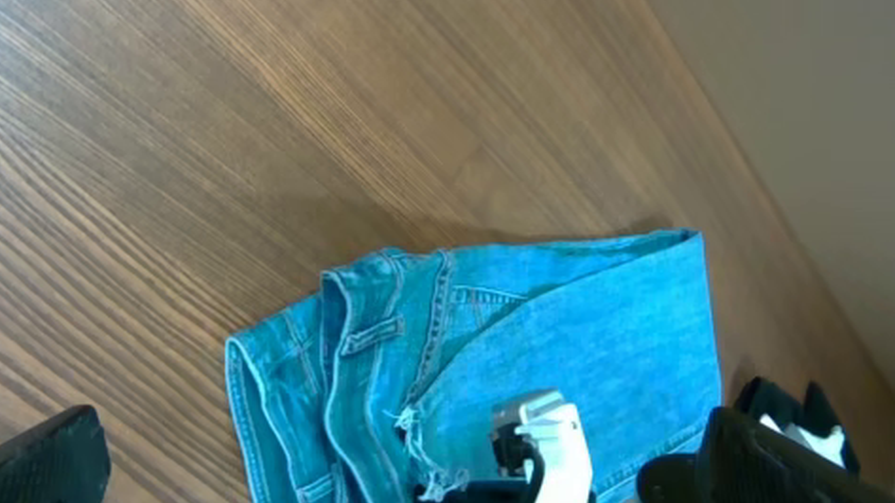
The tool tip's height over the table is 29 centimeters.
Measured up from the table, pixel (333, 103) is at 0 centimeters.
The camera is 38 centimeters above the table.
